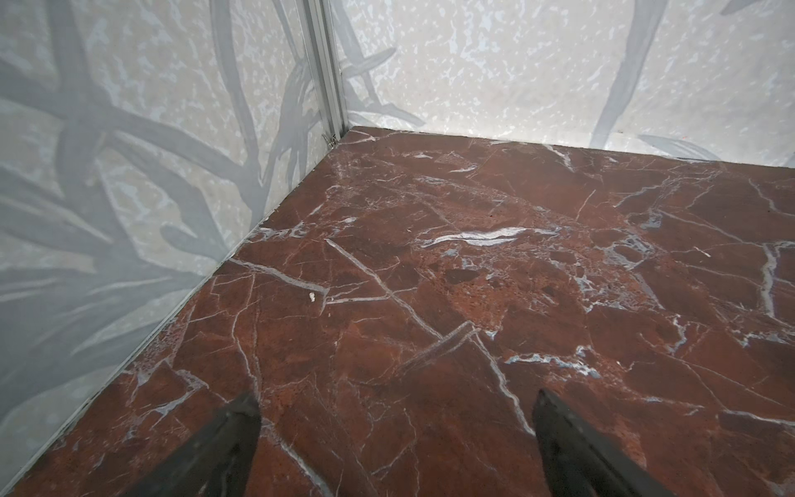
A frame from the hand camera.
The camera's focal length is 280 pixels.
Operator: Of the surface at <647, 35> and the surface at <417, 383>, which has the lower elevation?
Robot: The surface at <417, 383>
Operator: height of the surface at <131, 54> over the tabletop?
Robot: 0.138m
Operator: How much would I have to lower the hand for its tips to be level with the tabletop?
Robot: 0.079m
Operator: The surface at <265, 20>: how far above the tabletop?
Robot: 0.134m
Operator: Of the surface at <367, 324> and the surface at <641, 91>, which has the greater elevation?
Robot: The surface at <641, 91>
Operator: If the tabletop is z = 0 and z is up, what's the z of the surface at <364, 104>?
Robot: 0.017m
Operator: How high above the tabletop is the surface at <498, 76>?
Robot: 0.061m
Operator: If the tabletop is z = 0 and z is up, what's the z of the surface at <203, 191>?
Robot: 0.024m
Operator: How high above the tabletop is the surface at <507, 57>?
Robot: 0.081m
